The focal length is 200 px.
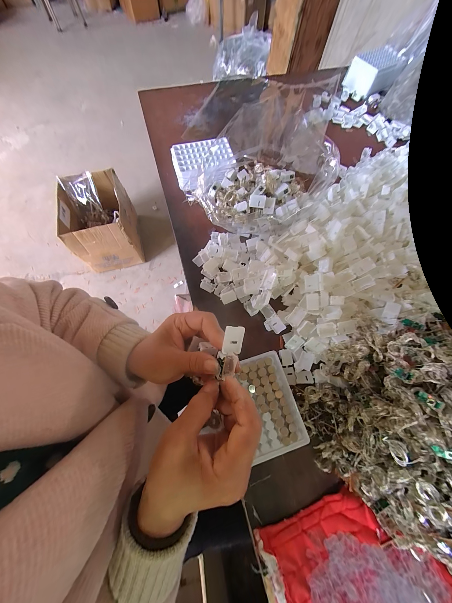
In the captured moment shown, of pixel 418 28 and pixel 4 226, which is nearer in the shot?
pixel 418 28

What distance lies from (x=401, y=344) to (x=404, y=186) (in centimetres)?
30.3

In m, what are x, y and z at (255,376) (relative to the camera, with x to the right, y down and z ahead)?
(0.044, 0.113, 0.303)

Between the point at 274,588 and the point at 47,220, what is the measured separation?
1758 mm

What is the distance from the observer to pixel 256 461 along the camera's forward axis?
26.9 cm

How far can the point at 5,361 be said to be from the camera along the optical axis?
0.167m

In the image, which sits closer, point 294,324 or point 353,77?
point 294,324

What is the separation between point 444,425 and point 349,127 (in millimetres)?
698

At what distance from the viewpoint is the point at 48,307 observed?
0.269 m

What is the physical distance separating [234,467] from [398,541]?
0.284 metres

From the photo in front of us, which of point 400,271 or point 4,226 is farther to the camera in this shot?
point 4,226

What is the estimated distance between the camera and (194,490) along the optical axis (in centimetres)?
14.9

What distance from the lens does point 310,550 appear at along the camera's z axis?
249 millimetres

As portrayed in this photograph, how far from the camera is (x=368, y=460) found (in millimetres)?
235

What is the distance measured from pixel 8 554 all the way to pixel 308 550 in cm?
30.9

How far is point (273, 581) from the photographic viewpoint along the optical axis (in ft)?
0.790

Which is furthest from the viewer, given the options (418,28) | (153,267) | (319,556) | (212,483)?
(153,267)

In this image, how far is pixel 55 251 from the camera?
125.6cm

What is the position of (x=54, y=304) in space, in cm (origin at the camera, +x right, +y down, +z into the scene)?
(-23.9, 0.4, 28.2)

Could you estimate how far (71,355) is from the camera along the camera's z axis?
0.213 meters

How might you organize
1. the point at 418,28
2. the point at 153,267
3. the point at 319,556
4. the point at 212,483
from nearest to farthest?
the point at 212,483, the point at 319,556, the point at 418,28, the point at 153,267

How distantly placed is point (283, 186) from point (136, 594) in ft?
1.701

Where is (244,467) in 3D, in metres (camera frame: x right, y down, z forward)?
(0.014, 0.125, 0.152)
